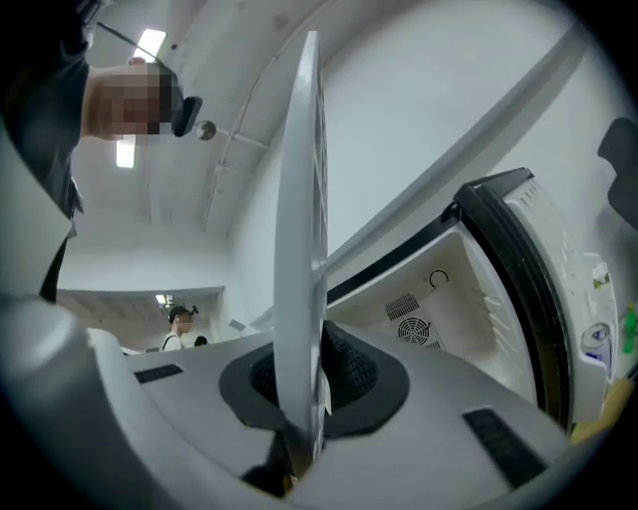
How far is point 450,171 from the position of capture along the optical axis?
497 millimetres

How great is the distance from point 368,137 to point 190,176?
2011mm

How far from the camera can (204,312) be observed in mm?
3322

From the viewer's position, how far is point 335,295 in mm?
259

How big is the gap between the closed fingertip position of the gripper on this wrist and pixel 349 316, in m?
0.34

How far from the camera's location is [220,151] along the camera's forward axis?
1341 millimetres

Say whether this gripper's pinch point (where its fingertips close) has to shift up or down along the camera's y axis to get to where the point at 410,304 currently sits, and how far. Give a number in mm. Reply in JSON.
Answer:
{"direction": "down", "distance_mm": 82}

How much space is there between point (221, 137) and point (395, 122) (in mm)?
1662

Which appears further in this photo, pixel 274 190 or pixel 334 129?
pixel 274 190

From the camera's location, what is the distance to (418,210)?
0.62m

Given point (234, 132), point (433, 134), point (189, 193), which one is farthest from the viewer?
point (189, 193)

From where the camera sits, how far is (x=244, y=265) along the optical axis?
6.054 ft

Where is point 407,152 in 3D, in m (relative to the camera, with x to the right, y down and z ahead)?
(0.400, -0.447, 0.554)

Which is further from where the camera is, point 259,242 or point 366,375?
point 259,242

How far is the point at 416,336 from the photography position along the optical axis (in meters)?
0.32

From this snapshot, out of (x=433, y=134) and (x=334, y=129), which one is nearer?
(x=433, y=134)

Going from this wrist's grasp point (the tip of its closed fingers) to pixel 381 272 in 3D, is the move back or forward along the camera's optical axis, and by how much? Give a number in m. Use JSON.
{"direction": "forward", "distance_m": 0.107}

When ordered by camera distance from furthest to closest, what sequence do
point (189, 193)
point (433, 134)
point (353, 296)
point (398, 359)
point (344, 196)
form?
point (189, 193), point (344, 196), point (433, 134), point (353, 296), point (398, 359)

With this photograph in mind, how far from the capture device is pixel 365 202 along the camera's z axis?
2.327 ft

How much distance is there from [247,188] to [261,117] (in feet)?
3.06

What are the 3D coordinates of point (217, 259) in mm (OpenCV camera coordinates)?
(-1589, 132, 2099)

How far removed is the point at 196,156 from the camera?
1.25m

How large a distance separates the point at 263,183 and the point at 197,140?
89.6 centimetres

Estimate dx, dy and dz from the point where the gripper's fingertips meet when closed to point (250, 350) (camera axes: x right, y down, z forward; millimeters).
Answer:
(-29, 0, -39)

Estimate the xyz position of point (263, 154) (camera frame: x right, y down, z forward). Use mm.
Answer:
(-668, -1162, 1573)

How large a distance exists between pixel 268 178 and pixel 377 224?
4.077 feet

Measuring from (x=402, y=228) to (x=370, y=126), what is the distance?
0.59 m
